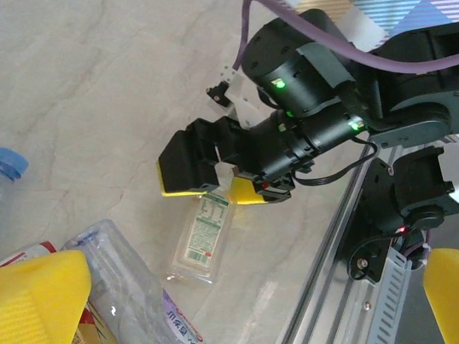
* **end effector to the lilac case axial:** Lilac case not visible
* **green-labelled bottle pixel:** (203, 234)
